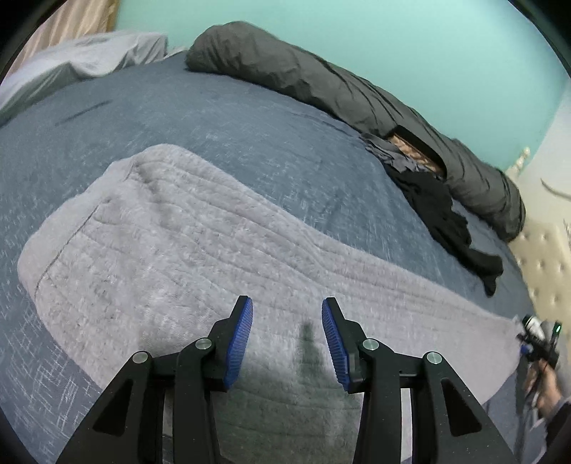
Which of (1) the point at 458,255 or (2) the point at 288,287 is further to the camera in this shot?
(1) the point at 458,255

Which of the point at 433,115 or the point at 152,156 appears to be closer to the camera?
the point at 152,156

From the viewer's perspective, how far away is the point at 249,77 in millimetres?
602

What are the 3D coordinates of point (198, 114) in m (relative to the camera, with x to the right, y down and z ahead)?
(-0.177, -0.256, 0.360)

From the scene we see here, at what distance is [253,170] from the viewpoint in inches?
11.57

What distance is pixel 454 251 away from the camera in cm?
39.7

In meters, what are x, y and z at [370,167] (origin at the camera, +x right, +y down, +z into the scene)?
(0.212, -0.188, 0.501)

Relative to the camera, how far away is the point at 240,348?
0.091 metres

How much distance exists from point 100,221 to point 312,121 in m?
0.572

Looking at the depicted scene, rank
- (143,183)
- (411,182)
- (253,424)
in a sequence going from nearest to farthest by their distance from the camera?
1. (253,424)
2. (143,183)
3. (411,182)

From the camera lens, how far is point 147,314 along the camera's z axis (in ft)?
0.356

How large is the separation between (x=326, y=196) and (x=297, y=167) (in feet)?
0.233

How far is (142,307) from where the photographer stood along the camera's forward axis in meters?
0.110

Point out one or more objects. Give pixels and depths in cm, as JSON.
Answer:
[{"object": "blue-grey bedspread", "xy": [249, 135], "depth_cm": 36.2}]

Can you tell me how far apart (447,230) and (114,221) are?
1.886 feet

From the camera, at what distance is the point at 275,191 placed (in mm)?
282

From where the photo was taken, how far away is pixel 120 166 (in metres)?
0.165

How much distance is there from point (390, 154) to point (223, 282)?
2.125 ft
